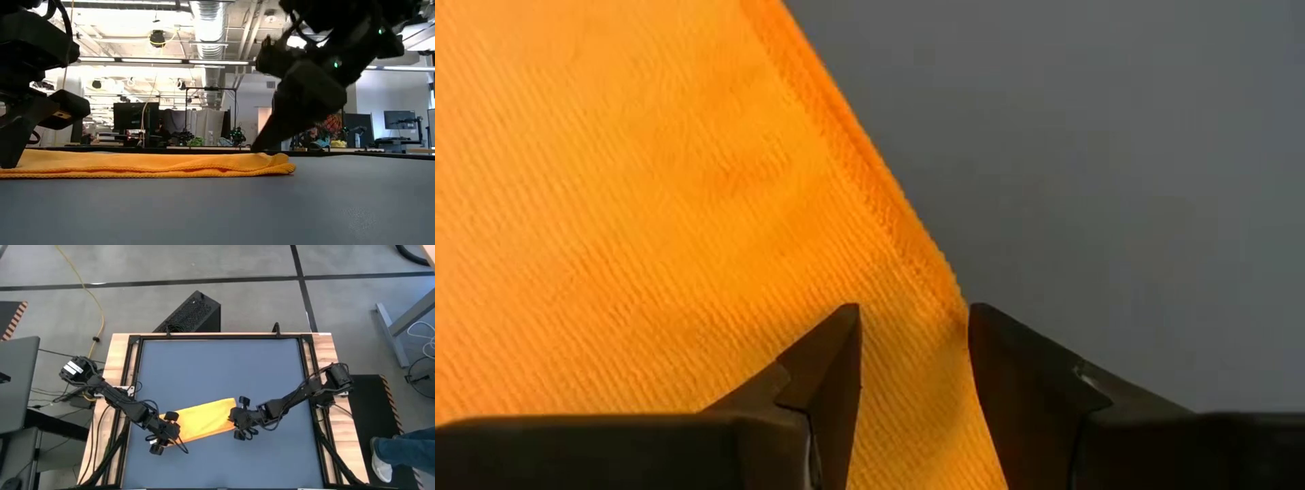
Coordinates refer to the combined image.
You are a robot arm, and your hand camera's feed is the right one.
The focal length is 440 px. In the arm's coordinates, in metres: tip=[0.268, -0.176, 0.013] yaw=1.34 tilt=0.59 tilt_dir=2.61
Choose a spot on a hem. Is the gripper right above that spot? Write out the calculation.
Hem: pixel (904, 234)
Where the gripper would land: (907, 326)
Offset right in the picture ≈ -0.001 m
Offset up in the picture ≈ 0.025 m
Picture right, in the arm's axes = (cos(yaw), sin(yaw)) = (cos(1.34), sin(1.34)) = (0.229, 0.973)
Picture up, in the arm's axes = (-sin(yaw), cos(yaw)) = (-0.973, 0.229)
Move = offset right × picture right + offset up × picture up = -0.001 × (0.229, 0.973) + 0.025 × (-0.973, 0.229) = (-0.025, 0.005) m
Goal = tip + move = (0.268, -0.176) + (-0.025, 0.005) = (0.243, -0.171) m
Distance to move = √((-0.025)² + 0.005²) = 0.025 m
Lined up (within 0.02 m)? 0.025 ≥ 0.02, so no
